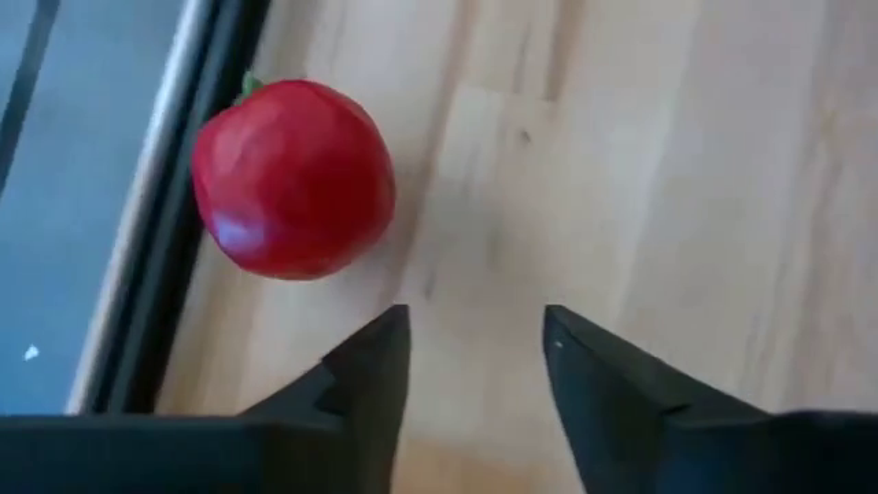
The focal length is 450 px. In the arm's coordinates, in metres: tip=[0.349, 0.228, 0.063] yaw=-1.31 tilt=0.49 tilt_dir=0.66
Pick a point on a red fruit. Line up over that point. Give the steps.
Red fruit: pixel (291, 158)
Spot straight below the gripper: (503, 315)
Offset right in the picture ≈ -0.059 m
Offset up in the picture ≈ 0.049 m
Picture right, in the arm's axes = (cos(yaw), sin(yaw)) = (cos(-1.31), sin(-1.31)) = (0.258, -0.966)
Picture up, in the arm's axes = (-sin(yaw), cos(yaw)) = (0.966, 0.258)
Move = offset right · picture right + offset up · picture up = -0.059 · (0.258, -0.966) + 0.049 · (0.966, 0.258) = (0.032, 0.070) m
Goal = tip + move = (0.349, 0.228) + (0.032, 0.070) = (0.381, 0.298) m
Length of the move = √(0.032² + 0.070²) = 0.077 m
Already lined up (within 0.02 m)? 0.077 ≥ 0.02, so no
